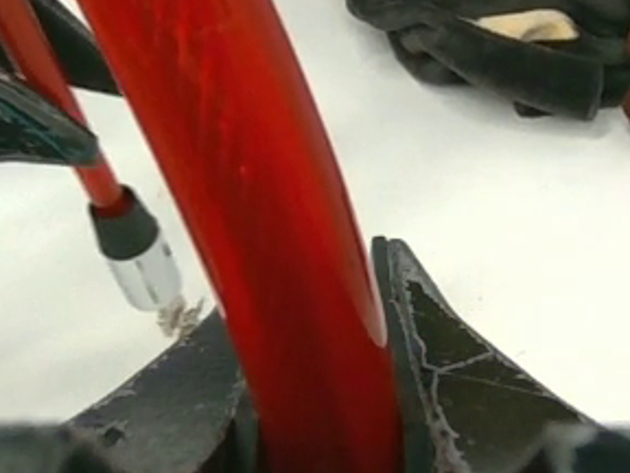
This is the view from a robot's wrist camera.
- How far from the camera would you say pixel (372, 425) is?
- 0.084 m
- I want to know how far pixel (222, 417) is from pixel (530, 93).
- 0.517 m
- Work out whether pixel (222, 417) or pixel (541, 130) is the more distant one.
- pixel (541, 130)
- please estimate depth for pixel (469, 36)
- 0.560 m
